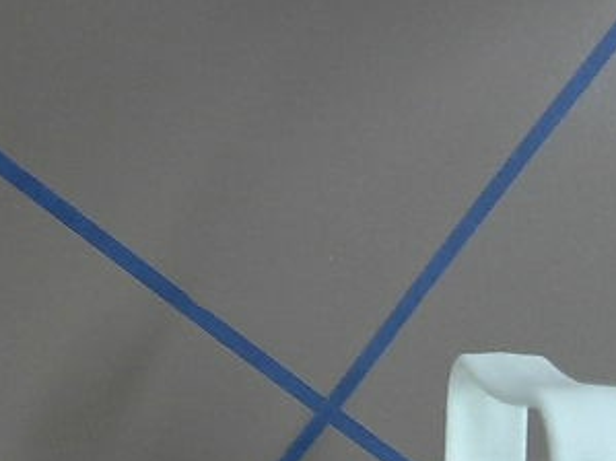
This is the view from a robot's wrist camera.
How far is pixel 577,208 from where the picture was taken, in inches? approximately 21.1 in
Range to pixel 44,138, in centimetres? approximately 49.1 cm
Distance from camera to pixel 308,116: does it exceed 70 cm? no
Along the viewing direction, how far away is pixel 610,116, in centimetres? approximately 53.4 cm
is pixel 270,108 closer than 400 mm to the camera no
